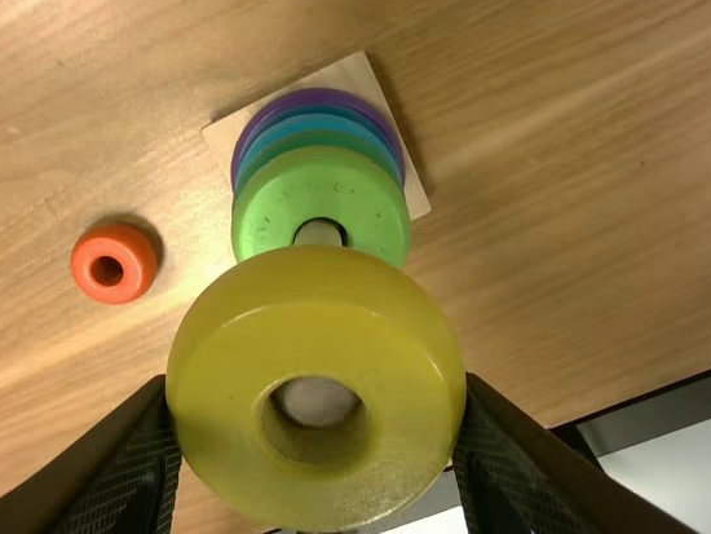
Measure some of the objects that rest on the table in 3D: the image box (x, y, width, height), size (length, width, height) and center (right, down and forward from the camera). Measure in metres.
orange ring: [71, 224, 87, 80]; [0.043, 0.040, 0.021]; [-0.125, -0.004, 0.258] m

